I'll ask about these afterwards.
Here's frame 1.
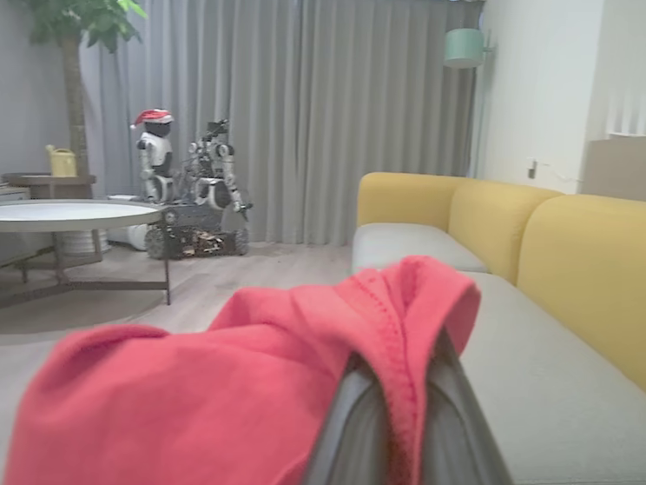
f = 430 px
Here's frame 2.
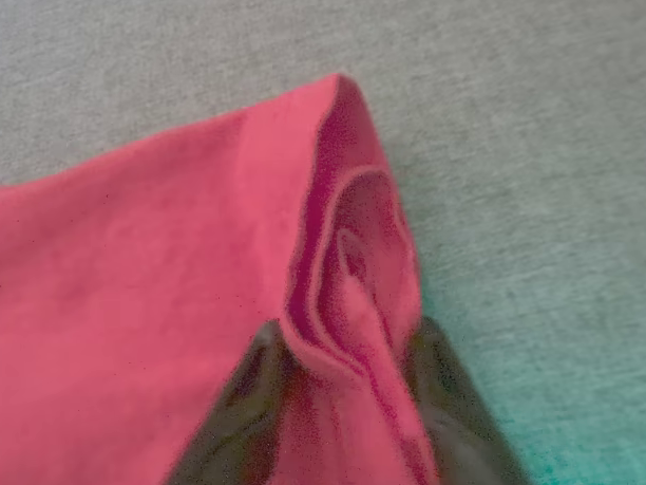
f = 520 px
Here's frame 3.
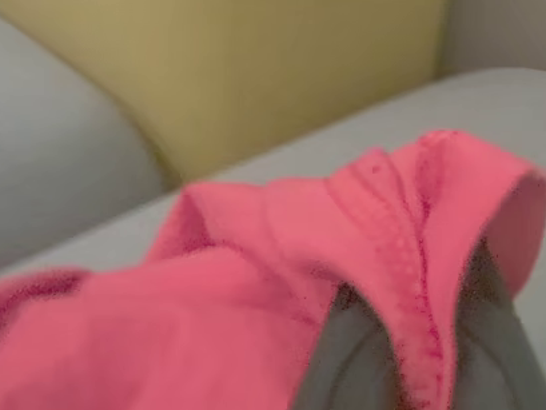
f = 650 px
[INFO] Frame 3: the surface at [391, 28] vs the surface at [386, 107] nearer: the surface at [386, 107]
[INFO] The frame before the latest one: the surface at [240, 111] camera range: 0.13 metres
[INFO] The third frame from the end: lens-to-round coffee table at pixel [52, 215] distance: 1.82 metres
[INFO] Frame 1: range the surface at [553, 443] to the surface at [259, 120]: 3.43 metres
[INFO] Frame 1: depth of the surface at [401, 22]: 3.42 metres
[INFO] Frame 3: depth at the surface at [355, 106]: 0.64 metres
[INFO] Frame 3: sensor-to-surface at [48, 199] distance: 0.51 metres
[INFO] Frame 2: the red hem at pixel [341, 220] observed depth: 0.11 metres
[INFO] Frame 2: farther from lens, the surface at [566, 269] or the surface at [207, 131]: the surface at [207, 131]
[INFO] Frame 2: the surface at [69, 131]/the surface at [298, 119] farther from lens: the surface at [69, 131]
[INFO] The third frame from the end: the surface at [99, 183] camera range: 3.74 metres
